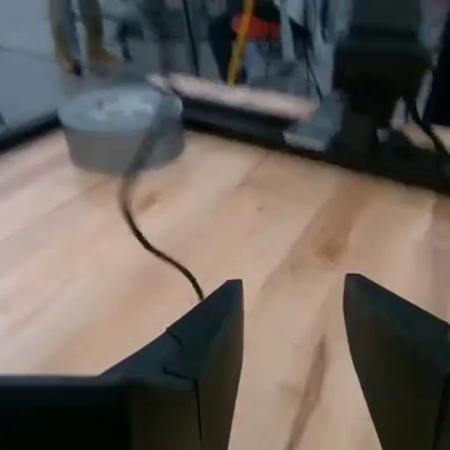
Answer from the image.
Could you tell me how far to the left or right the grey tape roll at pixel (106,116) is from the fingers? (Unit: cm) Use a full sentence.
The lateral move that lines the hand up with the grey tape roll at pixel (106,116) is 18 cm left.

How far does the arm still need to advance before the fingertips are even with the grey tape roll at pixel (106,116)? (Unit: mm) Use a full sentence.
For the fingertips to be even with the grey tape roll at pixel (106,116), the arm must advance 365 mm.

